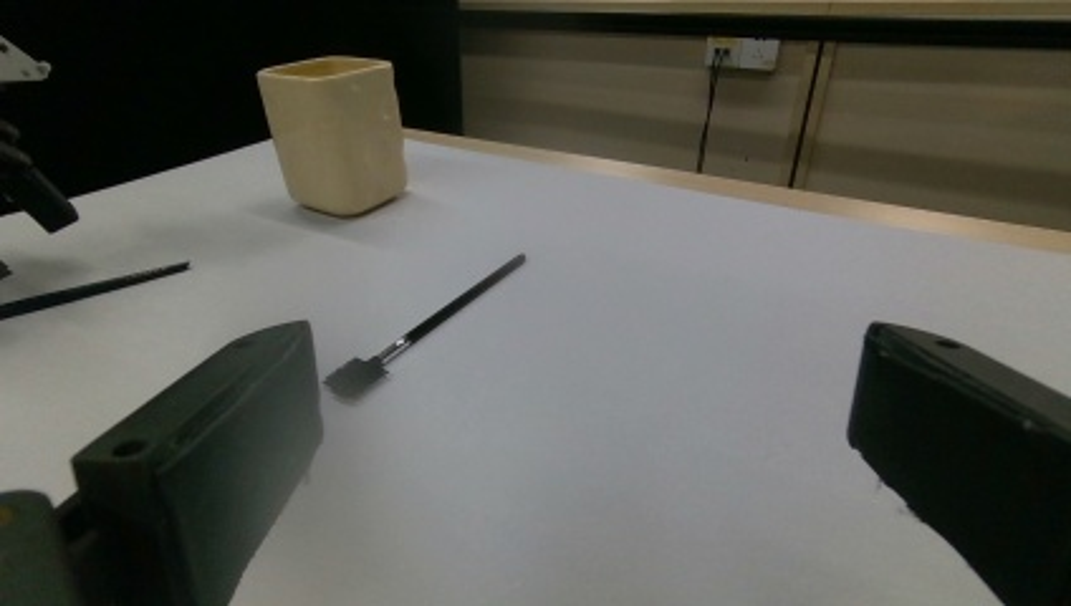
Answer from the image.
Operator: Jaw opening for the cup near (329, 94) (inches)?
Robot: about 3.9 inches
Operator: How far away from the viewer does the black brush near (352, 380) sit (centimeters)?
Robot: about 27.1 centimeters
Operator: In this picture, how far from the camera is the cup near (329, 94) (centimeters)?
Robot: about 39.2 centimeters
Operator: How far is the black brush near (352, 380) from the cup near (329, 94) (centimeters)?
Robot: about 23.0 centimeters
